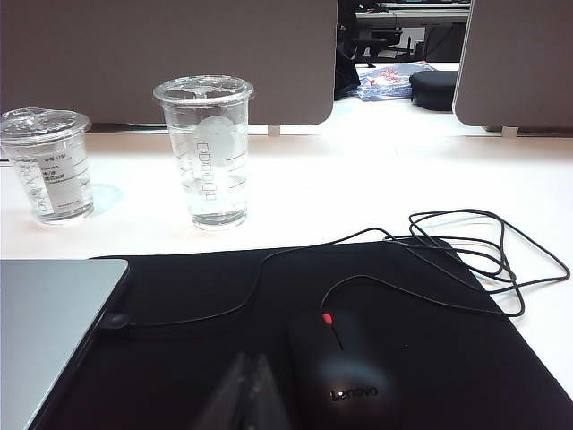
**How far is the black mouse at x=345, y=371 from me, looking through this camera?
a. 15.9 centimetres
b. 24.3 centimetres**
b

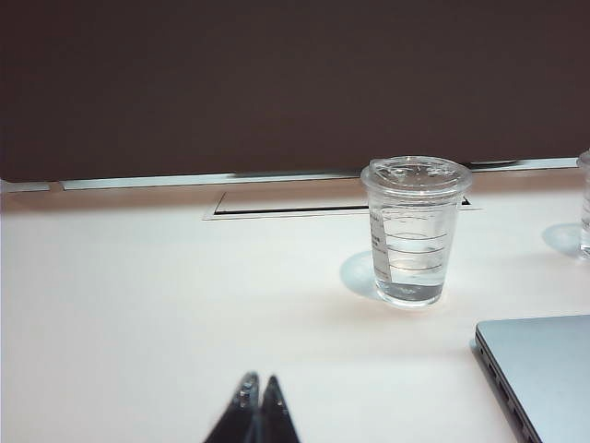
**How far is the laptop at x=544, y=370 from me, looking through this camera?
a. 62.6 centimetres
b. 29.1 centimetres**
b

